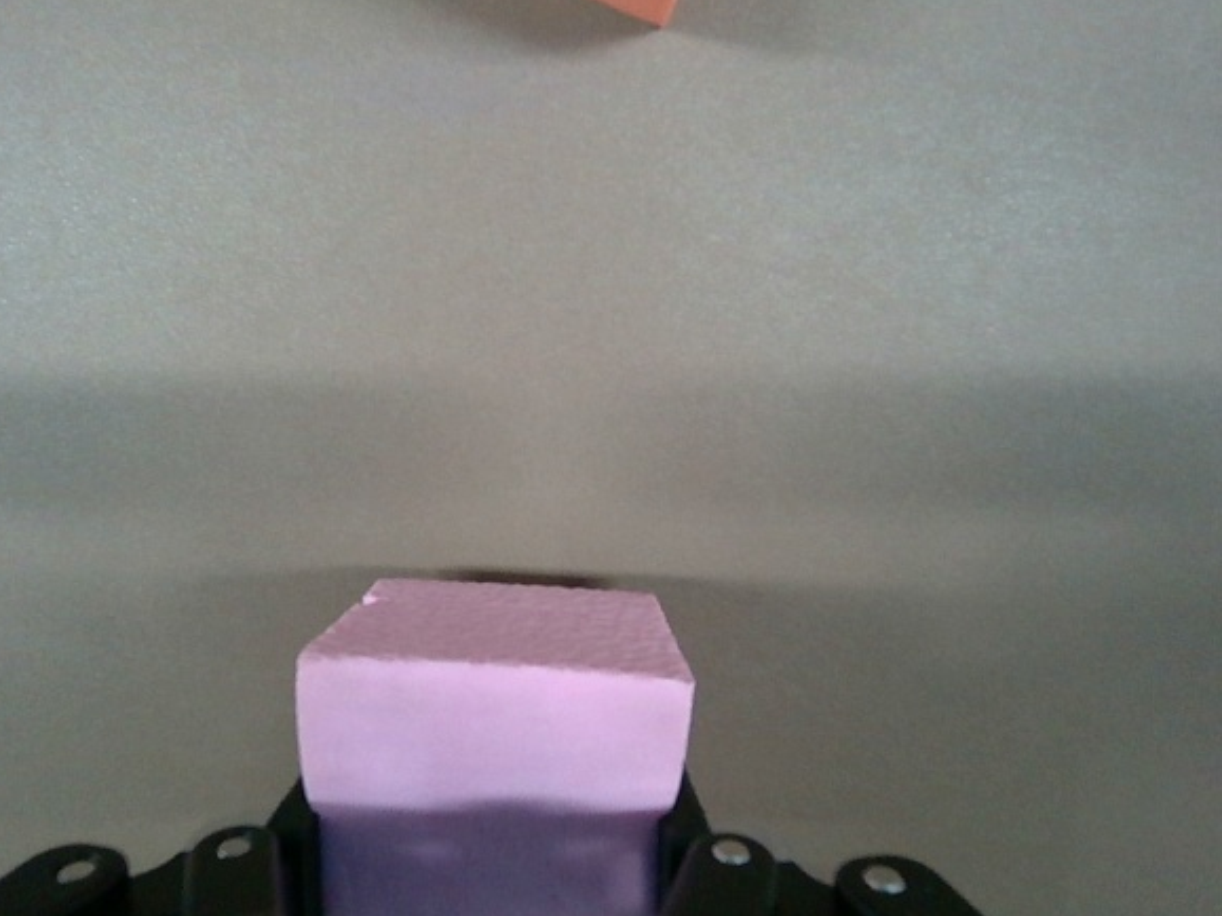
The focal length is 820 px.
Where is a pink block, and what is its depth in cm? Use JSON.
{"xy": [492, 729], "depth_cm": 12.0}
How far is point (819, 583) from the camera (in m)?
0.196
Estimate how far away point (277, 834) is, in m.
0.119
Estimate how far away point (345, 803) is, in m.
0.122
